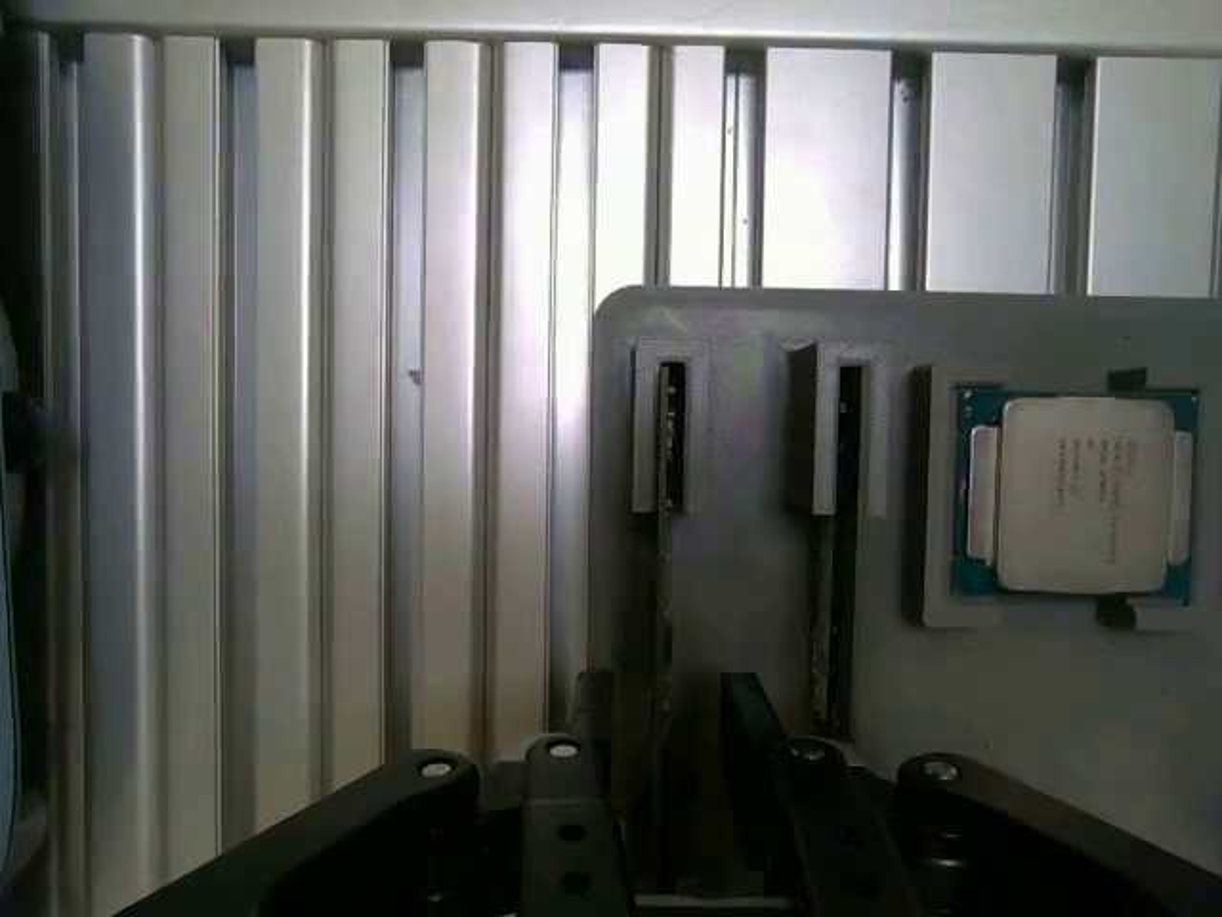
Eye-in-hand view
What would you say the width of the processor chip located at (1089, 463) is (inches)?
1.5
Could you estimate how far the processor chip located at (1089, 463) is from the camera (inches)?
6.3
